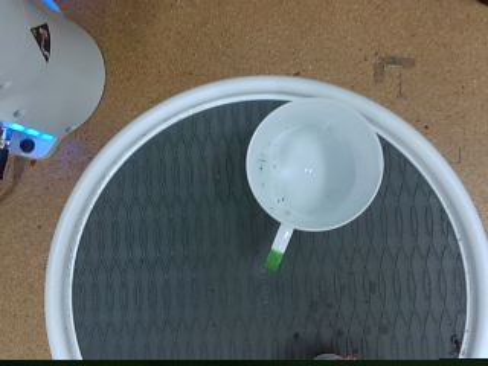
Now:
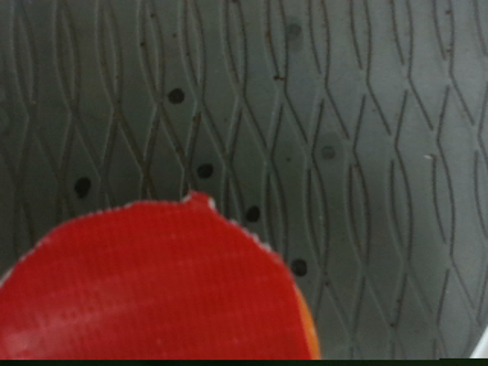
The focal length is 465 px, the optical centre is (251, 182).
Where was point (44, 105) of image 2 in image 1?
[284, 306]
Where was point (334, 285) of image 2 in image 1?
out of view
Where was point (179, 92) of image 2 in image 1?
[330, 305]
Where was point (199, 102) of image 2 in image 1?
[337, 309]
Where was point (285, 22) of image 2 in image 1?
[368, 283]
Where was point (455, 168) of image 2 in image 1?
[428, 341]
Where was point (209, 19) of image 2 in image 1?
[341, 280]
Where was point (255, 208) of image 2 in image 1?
[355, 349]
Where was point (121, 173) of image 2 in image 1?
[308, 332]
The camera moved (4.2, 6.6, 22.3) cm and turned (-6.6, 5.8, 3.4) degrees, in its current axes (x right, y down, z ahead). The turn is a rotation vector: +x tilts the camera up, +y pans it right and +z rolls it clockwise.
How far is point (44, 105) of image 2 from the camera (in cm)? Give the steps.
Same point in image 1: (284, 306)
Lens distortion: small
With the camera's turn undone = (284, 306) rotated by (6.6, -5.8, -3.4) degrees = (242, 249)
Shift in x = 242 - 44 = 198 px
Pixels from centre = 242 - 251 = -9 px
Depth = (focal length × move right - pixels from centre × move ahead) / shift = (465 × 4.2 - (-9) × 22.3) / 198 = (1953 - (-200.7)) / 198 = 2153.7 / 198 = 10.9 cm
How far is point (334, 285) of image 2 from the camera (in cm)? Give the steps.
Same point in image 1: out of view, so can't triangulate
Depth by eye ≈ 11.3 cm
